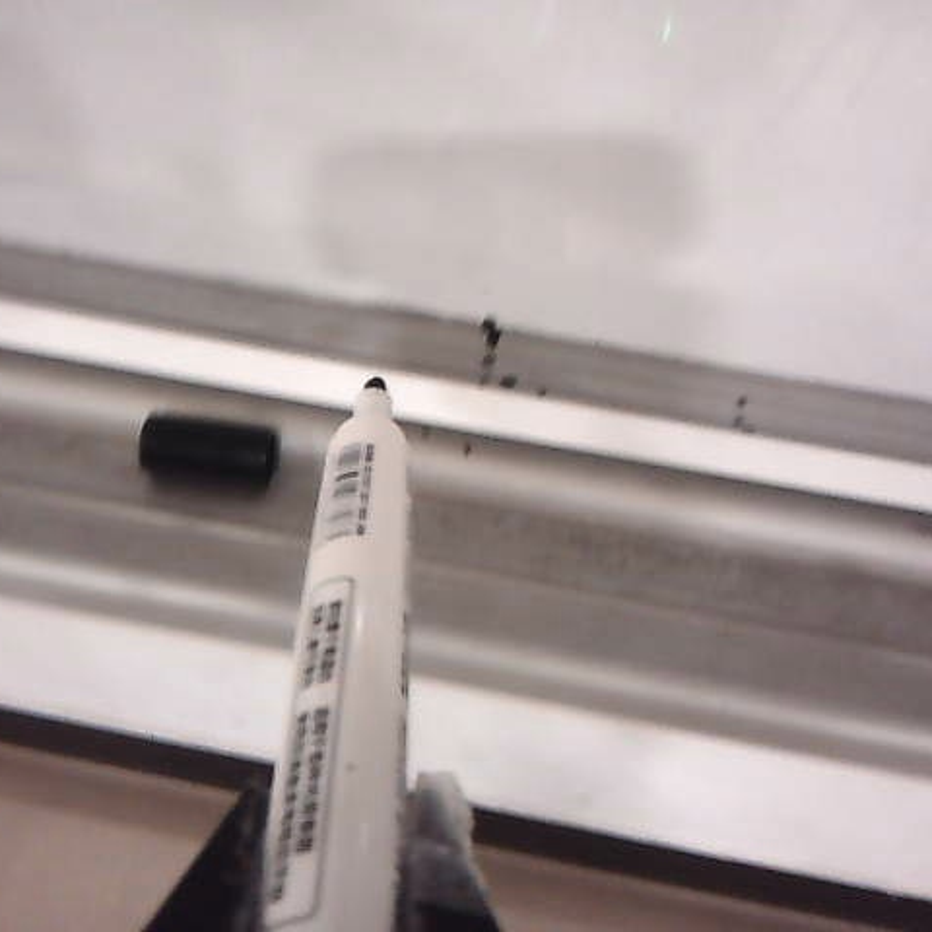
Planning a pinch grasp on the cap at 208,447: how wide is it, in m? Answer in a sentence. A grasp on the cap at 208,447 requires a jaw opening of about 0.019m.
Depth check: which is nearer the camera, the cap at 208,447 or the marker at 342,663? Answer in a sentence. The cap at 208,447 and the marker at 342,663 differ in depth, and the closer of them is the marker.
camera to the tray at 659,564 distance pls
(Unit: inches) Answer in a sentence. The estimated depth of the tray at 659,564 from the camera is 8.5in.
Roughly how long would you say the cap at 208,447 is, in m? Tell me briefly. The longest side of the cap at 208,447 is approximately 0.034m.
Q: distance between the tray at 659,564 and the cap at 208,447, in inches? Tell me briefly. Straight-line distance, the tray at 659,564 to the cap at 208,447: 4.5in.
